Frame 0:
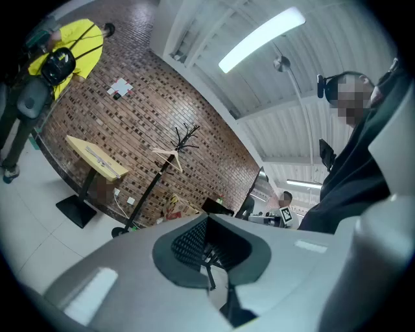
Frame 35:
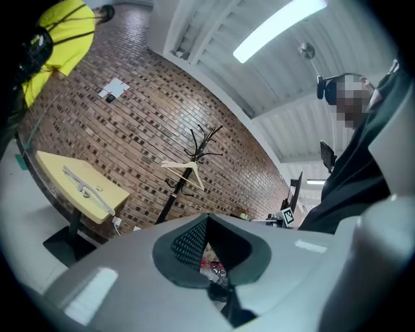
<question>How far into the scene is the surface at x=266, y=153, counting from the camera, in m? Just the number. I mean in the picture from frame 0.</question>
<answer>2.68</answer>
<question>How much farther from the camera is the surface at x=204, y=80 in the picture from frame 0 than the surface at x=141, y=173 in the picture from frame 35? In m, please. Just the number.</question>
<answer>0.70</answer>
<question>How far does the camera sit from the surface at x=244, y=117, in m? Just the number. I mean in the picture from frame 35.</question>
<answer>1.67</answer>
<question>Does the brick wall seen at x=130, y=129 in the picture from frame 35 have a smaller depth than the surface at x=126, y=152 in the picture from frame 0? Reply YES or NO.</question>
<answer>YES.</answer>
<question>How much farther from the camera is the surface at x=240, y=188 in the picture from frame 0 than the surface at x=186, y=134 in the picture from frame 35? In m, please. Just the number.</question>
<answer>1.10</answer>
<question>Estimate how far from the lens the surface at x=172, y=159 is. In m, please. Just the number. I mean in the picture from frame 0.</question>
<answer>1.15</answer>
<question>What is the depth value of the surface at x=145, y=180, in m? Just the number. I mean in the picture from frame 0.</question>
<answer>1.23</answer>
